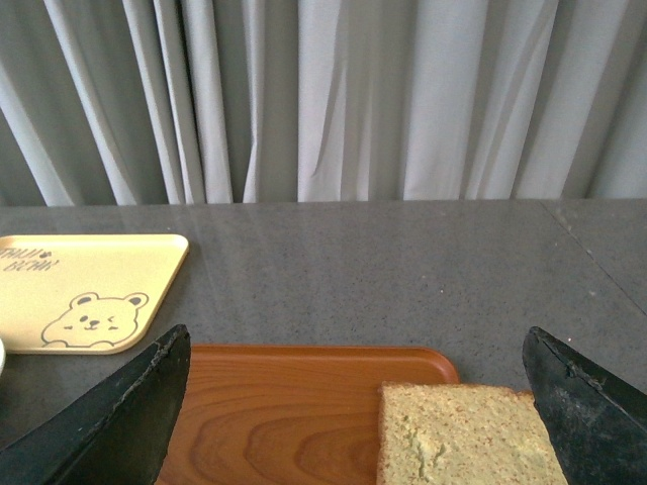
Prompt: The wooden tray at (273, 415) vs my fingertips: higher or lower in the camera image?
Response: lower

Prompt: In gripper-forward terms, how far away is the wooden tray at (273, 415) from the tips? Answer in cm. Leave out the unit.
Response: 15.8

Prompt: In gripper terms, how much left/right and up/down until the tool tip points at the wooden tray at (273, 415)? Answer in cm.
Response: left by 5.3, then down by 23.9

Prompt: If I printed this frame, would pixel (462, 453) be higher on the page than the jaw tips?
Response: no

